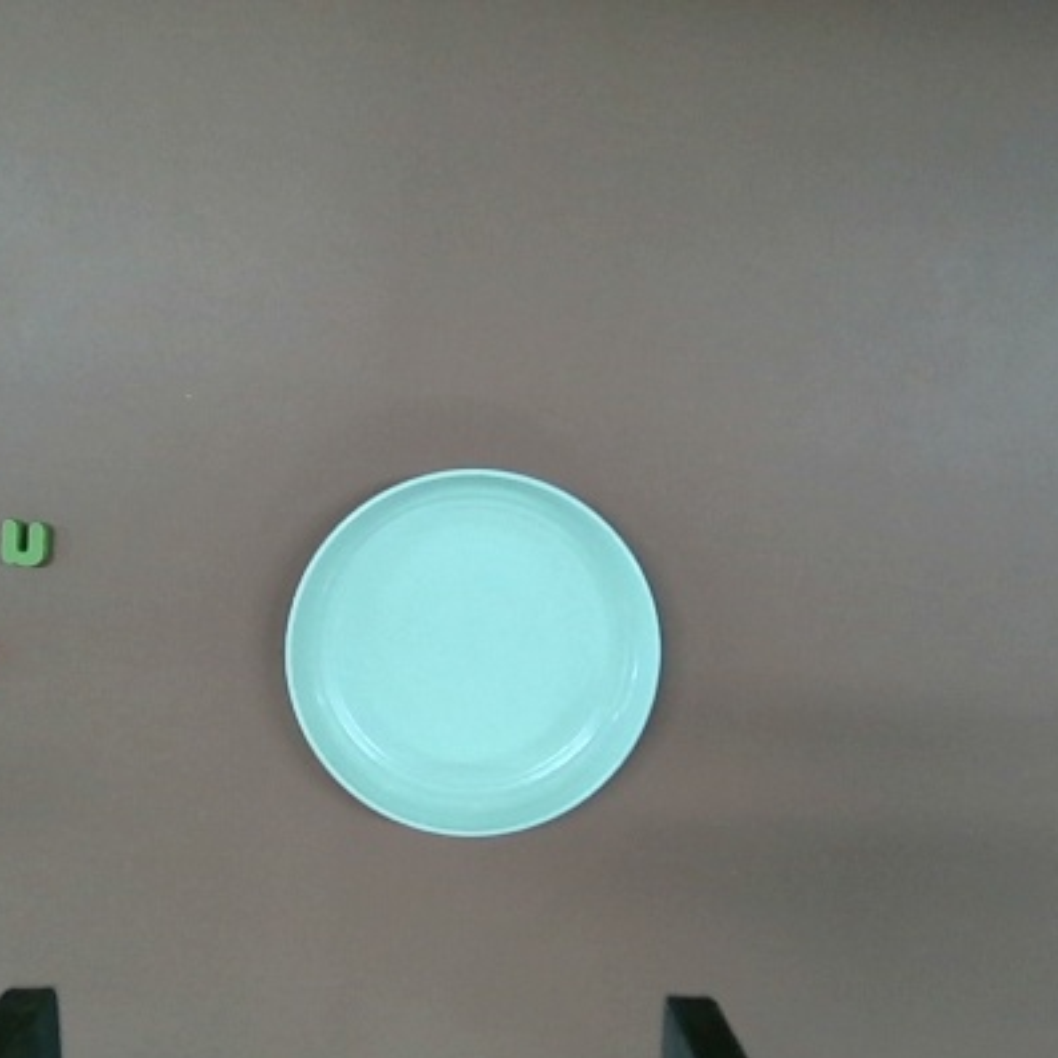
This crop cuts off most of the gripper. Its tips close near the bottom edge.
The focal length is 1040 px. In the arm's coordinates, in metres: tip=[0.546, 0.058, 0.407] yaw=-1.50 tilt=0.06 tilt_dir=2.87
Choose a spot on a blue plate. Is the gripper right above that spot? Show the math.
Blue plate: pixel (475, 640)
Going straight down, the gripper lands at: (425, 628)
Gap right in the picture: about 0.028 m
Gap up in the picture: about -0.007 m
Picture right, in the arm's axes = (cos(yaw), sin(yaw)) = (cos(-1.50), sin(-1.50)) = (0.071, -0.997)
Picture up, in the arm's axes = (-sin(yaw), cos(yaw)) = (0.997, 0.071)
Move = gap right * picture right + gap up * picture up = 0.028 * (0.071, -0.997) + (-0.007) * (0.997, 0.071) = (-0.005, -0.028) m
Target = tip + move = (0.546, 0.058) + (-0.005, -0.028) = (0.541, 0.030) m
Distance to move = sqrt((-0.005)^2 + (-0.028)^2) = 0.028 m
Lined up (within 0.02 m)? 0.028 >= 0.02, so no
